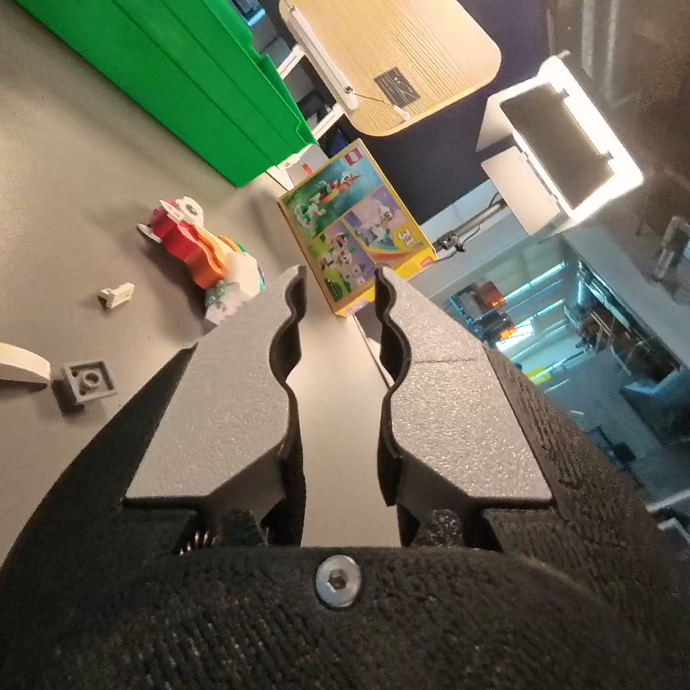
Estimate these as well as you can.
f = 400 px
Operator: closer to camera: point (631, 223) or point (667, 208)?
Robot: point (667, 208)
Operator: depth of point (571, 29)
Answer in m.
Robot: 1.53 meters
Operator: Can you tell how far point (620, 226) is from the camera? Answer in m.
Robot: 4.66 meters
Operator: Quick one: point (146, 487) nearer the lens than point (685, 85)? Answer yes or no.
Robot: yes
